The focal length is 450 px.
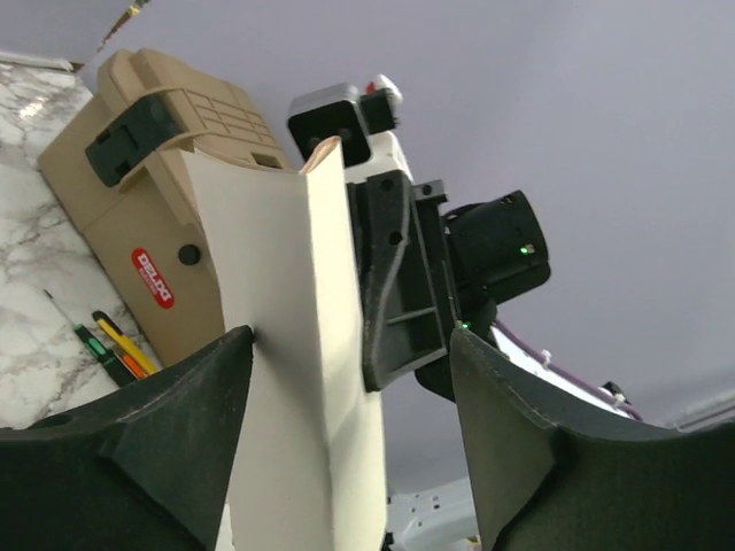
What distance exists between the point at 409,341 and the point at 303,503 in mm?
97

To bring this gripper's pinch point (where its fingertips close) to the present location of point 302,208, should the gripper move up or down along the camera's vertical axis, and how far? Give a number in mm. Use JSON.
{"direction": "up", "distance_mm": 40}

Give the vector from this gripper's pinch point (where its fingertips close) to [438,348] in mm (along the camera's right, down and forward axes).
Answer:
(41, 16, 82)

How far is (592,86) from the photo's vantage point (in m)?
0.63

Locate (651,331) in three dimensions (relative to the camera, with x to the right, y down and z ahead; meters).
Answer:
(0.453, 0.081, 0.720)

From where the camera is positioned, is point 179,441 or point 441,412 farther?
point 441,412

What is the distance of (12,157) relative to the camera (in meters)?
0.52

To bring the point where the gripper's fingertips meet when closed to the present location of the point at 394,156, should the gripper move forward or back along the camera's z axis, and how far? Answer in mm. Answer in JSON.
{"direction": "forward", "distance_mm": 119}

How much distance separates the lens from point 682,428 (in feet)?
2.43

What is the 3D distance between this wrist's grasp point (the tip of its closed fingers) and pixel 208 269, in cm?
37.0

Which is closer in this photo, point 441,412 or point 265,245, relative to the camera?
point 265,245

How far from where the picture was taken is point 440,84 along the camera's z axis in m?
0.66

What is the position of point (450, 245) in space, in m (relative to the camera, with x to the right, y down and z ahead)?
(0.056, -0.025, 0.316)

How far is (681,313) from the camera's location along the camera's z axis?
2.311 feet

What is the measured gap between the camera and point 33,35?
0.62 m

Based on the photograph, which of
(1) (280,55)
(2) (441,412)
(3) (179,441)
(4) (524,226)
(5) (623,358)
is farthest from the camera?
(2) (441,412)

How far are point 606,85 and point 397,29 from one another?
1.005 ft

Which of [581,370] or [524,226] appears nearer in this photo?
[524,226]

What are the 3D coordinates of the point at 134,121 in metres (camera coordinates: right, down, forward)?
(-0.244, -0.165, 0.460)

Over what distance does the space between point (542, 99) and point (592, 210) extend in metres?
0.18

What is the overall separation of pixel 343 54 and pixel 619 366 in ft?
2.19

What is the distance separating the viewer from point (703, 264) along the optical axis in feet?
2.22

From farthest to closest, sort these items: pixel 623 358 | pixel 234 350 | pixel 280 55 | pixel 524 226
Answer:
pixel 623 358 → pixel 280 55 → pixel 524 226 → pixel 234 350

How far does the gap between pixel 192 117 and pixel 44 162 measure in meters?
0.21

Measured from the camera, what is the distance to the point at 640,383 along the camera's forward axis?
29.53 inches

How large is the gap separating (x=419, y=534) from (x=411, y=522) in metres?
0.02

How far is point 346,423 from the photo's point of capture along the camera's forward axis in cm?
15.2
